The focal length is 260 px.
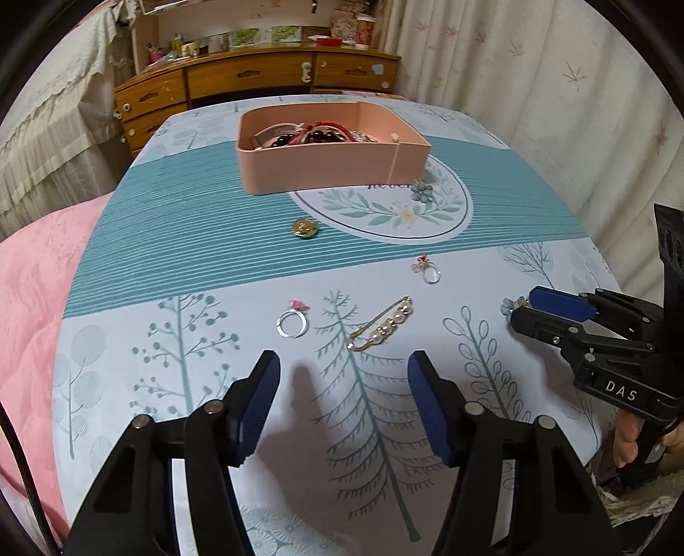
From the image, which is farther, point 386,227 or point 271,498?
point 386,227

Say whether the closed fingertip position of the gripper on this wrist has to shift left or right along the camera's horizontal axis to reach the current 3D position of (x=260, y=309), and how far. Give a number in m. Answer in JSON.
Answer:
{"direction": "left", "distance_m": 0.050}

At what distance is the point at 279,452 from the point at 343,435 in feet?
0.116

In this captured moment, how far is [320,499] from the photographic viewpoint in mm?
103

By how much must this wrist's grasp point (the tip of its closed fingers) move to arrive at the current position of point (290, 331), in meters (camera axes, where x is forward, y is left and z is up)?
(0.023, 0.029, 0.010)

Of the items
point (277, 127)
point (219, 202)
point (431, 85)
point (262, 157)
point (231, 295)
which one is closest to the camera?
point (231, 295)

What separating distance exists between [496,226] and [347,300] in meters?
0.187

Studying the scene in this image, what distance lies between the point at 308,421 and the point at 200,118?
0.473 m

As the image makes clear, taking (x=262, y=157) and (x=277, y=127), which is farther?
(x=277, y=127)

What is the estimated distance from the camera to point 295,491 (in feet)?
0.341

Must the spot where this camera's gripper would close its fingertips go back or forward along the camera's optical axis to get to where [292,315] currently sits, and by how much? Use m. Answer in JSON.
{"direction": "forward", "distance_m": 0.028}

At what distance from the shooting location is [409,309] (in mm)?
167

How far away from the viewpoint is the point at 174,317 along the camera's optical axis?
5.84 inches

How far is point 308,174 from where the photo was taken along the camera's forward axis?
0.214 meters

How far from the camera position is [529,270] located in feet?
0.677

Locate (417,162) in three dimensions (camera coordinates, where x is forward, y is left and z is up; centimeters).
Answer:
(22.6, -7.5, 12.4)

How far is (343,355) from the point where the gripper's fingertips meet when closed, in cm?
1.8

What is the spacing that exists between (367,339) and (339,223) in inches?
3.89

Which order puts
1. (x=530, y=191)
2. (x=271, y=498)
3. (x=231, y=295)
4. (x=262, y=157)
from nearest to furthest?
(x=271, y=498)
(x=231, y=295)
(x=262, y=157)
(x=530, y=191)

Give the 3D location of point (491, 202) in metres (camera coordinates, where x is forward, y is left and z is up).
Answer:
(0.259, -0.177, 0.103)

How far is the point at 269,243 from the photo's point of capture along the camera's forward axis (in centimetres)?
18.9

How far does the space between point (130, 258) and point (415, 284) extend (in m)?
0.232

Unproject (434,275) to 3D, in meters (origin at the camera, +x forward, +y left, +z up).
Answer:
(0.187, -0.070, 0.011)

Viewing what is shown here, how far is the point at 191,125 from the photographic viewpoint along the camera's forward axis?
1.029ft

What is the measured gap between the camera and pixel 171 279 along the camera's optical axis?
163 mm

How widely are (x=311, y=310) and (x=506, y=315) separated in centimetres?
14.7
